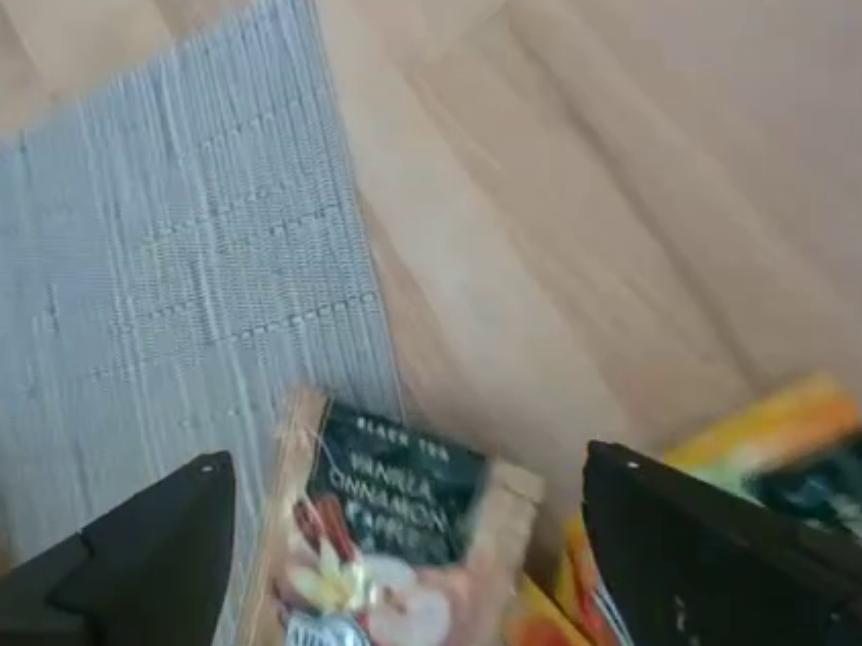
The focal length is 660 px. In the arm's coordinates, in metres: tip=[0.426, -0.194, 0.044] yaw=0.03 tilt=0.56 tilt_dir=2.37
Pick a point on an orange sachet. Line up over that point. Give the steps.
Orange sachet: at (764, 465)
Where the gripper would land: (462, 442)
Offset right in the image ≈ 0.058 m
Offset up in the image ≈ -0.003 m
Image right, in the arm's axes = (cos(yaw), sin(yaw)) = (cos(0.03), sin(0.03)) = (1.000, 0.030)
Image up, in the arm's axes = (-sin(yaw), cos(yaw)) = (-0.030, 1.000)
Move = offset right * image right + offset up * image up = 0.058 * (1.000, 0.030) + (-0.003) * (-0.030, 1.000) = (0.058, -0.001) m
Goal = tip + move = (0.426, -0.194) + (0.058, -0.001) = (0.484, -0.195) m
Length of the move = sqrt(0.058^2 + (-0.001)^2) = 0.058 m
Lined up already (within 0.02 m)? 0.058 >= 0.02, so no
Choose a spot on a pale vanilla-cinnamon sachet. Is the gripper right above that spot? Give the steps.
Pale vanilla-cinnamon sachet: at (387, 546)
Where the gripper would land: (462, 442)
Offset right in the image ≈ -0.018 m
Offset up in the image ≈ -0.024 m
Image right, in the arm's axes = (cos(yaw), sin(yaw)) = (cos(0.03), sin(0.03)) = (1.000, 0.030)
Image up, in the arm's axes = (-sin(yaw), cos(yaw)) = (-0.030, 1.000)
Move = offset right * image right + offset up * image up = -0.018 * (1.000, 0.030) + (-0.024) * (-0.030, 1.000) = (-0.017, -0.025) m
Goal = tip + move = (0.426, -0.194) + (-0.017, -0.025) = (0.409, -0.219) m
Length of the move = sqrt((-0.017)^2 + (-0.025)^2) = 0.030 m
Lined up (within 0.02 m)? 0.030 >= 0.02, so no
